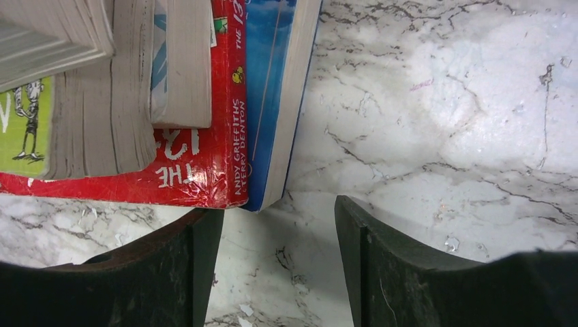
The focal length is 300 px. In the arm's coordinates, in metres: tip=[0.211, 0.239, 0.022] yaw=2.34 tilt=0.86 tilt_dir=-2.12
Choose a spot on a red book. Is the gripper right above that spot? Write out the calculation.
Red book: at (195, 175)
Where the gripper would land: (277, 201)
Error right in the image ≈ -0.021 m
Error up in the image ≈ 0.016 m
Image right, in the arm's axes = (cos(yaw), sin(yaw)) = (cos(2.34), sin(2.34)) = (-0.696, 0.718)
Image up, in the arm's axes = (-sin(yaw), cos(yaw)) = (-0.718, -0.696)
Move = error right × image right + error up × image up = -0.021 × (-0.696, 0.718) + 0.016 × (-0.718, -0.696) = (0.003, -0.026) m
Target = tip + move = (0.211, 0.239) + (0.003, -0.026) = (0.214, 0.213) m
Distance to move = √(0.003² + (-0.026)²) = 0.026 m
Lined up (within 0.02 m)? 0.026 ≥ 0.02, so no
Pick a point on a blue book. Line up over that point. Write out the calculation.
Blue book: at (279, 39)
Where the gripper would land: (277, 201)
Error right in the image ≈ 0.009 m
Error up in the image ≈ 0.070 m
Image right, in the arm's axes = (cos(yaw), sin(yaw)) = (cos(2.34), sin(2.34)) = (-0.696, 0.718)
Image up, in the arm's axes = (-sin(yaw), cos(yaw)) = (-0.718, -0.696)
Move = error right × image right + error up × image up = 0.009 × (-0.696, 0.718) + 0.070 × (-0.718, -0.696) = (-0.057, -0.042) m
Target = tip + move = (0.211, 0.239) + (-0.057, -0.042) = (0.154, 0.197) m
Distance to move = √((-0.057)² + (-0.042)²) = 0.071 m
Lined up to begin with (within 0.02 m)? 0.071 ≥ 0.02, so no
